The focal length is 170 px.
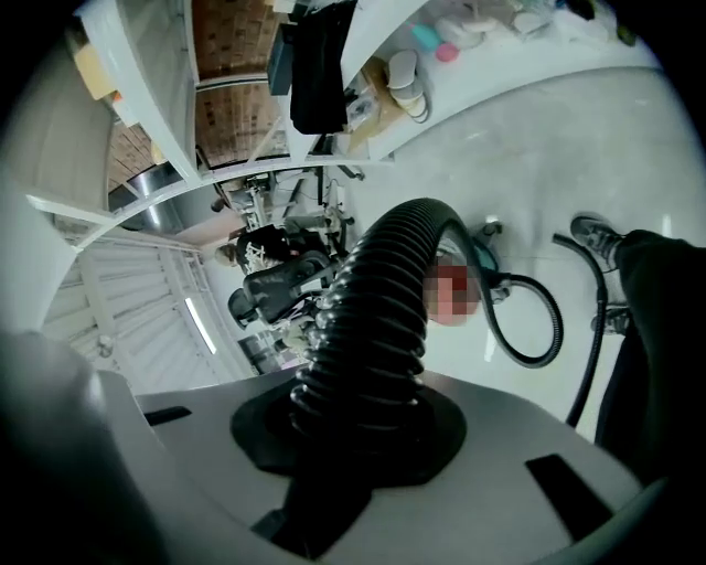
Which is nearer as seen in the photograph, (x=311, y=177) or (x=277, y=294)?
(x=277, y=294)

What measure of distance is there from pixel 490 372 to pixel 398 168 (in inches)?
53.77

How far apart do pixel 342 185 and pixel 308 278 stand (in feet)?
3.009

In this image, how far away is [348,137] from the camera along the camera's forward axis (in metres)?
1.119

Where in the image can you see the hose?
(375, 320)

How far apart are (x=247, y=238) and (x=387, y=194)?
1.125m

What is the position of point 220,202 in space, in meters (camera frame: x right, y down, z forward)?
(-1.176, -0.696, 1.223)

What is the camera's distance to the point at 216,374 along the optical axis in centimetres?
296.1

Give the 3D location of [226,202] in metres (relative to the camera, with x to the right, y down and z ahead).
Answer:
(-1.131, -0.705, 1.263)

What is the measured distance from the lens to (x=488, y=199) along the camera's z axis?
1.827ft

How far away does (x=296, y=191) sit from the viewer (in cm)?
257.6

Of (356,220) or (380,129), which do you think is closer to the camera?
(380,129)

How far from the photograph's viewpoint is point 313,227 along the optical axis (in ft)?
5.397

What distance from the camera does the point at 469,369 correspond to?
90.2cm

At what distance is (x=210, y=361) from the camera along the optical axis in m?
2.886

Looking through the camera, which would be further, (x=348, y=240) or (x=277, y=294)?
(x=348, y=240)

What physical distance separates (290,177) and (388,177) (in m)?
1.315

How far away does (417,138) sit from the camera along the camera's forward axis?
69.8 centimetres
